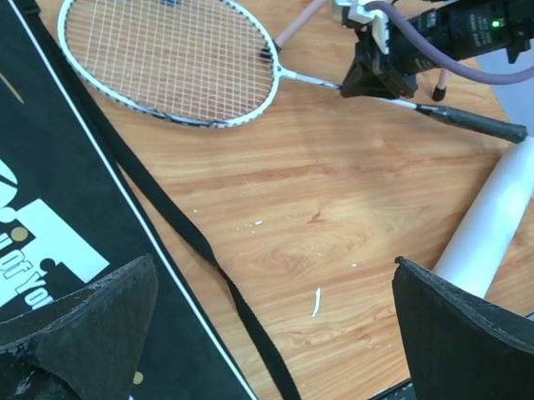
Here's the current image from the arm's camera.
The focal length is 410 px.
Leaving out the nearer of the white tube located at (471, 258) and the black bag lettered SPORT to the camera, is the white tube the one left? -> Yes.
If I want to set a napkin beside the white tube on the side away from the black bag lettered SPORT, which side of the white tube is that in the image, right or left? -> Right.
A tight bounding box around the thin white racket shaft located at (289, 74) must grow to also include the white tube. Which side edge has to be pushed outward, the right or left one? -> Right.
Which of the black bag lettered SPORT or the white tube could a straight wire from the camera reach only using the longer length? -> The white tube.
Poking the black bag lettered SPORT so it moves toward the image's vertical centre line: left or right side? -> Left.
